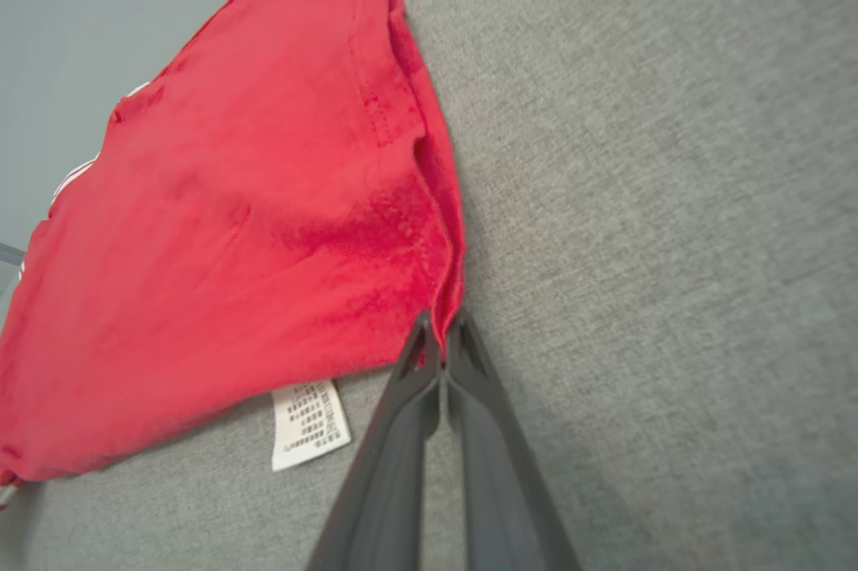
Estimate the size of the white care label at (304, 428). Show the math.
Physical size ≈ 2.2 cm
Opposite edges: (291, 386), (313, 458)
Size in the image = √((313 - 291)² + (458 - 386)²) = 75 px
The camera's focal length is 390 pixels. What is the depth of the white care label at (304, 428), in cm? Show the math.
Depth = focal length × physical size / size in the image = 390 × 2.2 / 75 = 11.4 cm
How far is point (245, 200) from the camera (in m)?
0.141
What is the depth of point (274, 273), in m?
0.130
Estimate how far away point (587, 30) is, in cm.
10.0
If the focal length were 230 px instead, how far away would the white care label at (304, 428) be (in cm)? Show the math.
Depth = focal length × physical size / size in the image = 230 × 2.2 / 75 = 6.7 cm
